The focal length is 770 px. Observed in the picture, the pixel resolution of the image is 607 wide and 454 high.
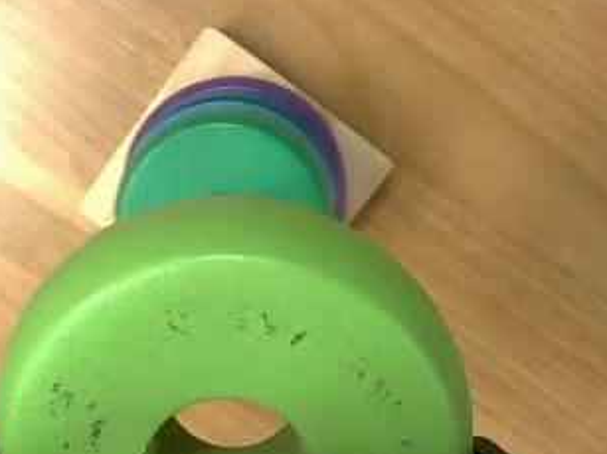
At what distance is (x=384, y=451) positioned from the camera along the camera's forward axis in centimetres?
8.2

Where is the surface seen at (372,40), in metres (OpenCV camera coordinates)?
(0.026, -0.071, 0.292)

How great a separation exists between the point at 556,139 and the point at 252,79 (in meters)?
0.122

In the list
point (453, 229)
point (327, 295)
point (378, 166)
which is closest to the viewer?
point (327, 295)

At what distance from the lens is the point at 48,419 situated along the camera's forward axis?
7.9cm

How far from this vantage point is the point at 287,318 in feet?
0.251

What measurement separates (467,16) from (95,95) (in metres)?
0.144

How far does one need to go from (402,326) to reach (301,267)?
12mm

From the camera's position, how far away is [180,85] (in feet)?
0.891

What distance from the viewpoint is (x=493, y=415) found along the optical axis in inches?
12.66

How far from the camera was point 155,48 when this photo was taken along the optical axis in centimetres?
28.8

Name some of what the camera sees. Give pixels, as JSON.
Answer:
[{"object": "light green ring", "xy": [234, 289]}]

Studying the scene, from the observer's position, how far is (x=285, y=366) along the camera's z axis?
0.078 metres

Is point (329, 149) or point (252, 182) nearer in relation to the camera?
point (252, 182)

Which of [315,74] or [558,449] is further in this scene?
[558,449]

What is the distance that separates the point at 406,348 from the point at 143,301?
27 mm

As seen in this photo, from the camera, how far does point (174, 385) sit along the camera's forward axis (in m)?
0.079

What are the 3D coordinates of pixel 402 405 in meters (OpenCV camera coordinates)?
(0.010, 0.018, 0.080)
